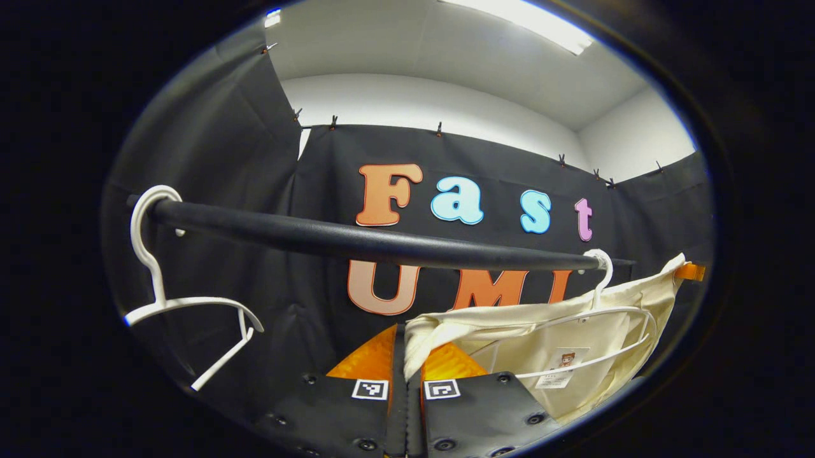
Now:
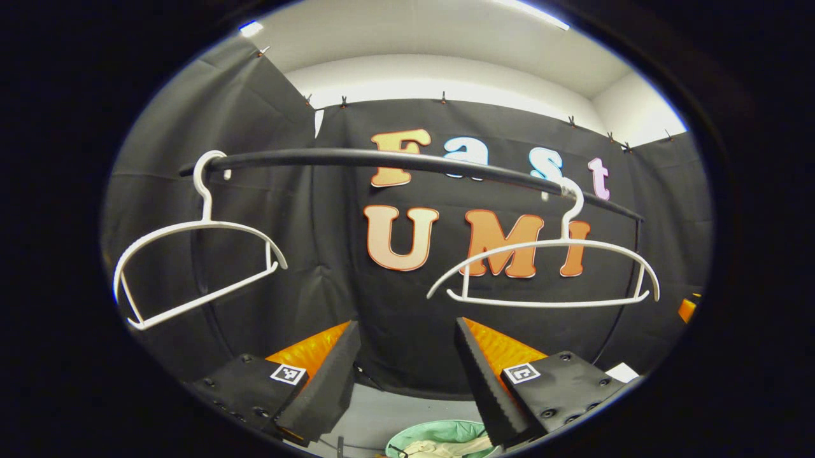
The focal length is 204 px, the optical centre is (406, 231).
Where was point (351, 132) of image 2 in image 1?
[338, 159]
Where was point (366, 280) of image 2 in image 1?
[344, 320]
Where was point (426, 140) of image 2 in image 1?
[418, 177]
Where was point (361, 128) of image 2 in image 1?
[349, 156]
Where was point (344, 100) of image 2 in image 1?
[334, 121]
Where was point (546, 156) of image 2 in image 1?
[537, 198]
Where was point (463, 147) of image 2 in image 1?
[456, 188]
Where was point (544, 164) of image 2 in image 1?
[534, 207]
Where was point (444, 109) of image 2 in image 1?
[439, 143]
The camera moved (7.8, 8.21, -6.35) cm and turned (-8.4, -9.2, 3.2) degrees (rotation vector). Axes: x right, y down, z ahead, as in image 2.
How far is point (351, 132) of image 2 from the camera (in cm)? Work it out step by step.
Match in image 1: (338, 159)
Lens distortion: too large to triangulate
Depth by eye ≈ 96.4 cm
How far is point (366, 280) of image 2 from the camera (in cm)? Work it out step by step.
Match in image 1: (344, 320)
Lens distortion: too large to triangulate
Depth by eye ≈ 98.8 cm
